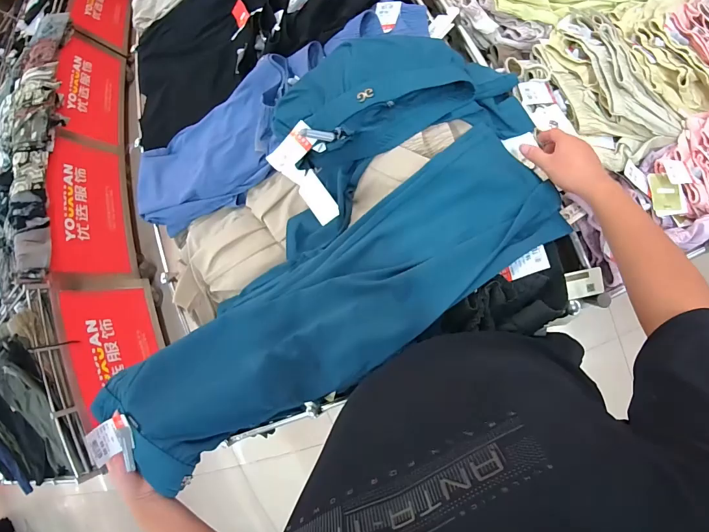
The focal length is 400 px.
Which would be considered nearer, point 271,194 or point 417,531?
point 417,531

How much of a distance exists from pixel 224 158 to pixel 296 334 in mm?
424

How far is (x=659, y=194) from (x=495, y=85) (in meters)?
0.339

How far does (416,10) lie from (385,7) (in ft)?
0.192

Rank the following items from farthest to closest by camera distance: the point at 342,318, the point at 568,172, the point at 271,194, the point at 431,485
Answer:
the point at 271,194
the point at 342,318
the point at 568,172
the point at 431,485

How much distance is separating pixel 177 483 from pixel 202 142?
26.28 inches

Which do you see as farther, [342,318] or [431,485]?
[342,318]

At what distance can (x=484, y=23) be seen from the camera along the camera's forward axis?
2.091 feet

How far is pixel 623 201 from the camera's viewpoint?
0.386 meters

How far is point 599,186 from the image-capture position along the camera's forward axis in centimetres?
42.2

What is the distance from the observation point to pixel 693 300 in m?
0.289

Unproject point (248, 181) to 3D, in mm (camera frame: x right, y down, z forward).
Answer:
(-223, -173, 795)

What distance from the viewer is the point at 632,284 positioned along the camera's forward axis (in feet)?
1.192

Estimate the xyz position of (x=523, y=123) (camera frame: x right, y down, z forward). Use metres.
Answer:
(0.262, -0.236, 0.576)

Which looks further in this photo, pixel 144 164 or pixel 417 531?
pixel 144 164

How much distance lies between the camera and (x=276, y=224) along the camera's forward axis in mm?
784

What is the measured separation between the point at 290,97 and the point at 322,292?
1.069 feet

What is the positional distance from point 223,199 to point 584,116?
2.385 ft

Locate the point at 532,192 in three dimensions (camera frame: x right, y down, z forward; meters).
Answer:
(0.253, -0.110, 0.531)

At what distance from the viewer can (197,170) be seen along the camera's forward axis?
0.796m

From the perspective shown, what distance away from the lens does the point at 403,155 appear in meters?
0.607

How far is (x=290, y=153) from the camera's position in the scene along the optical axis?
0.650 m

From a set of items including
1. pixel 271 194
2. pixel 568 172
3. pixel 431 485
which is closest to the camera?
pixel 431 485
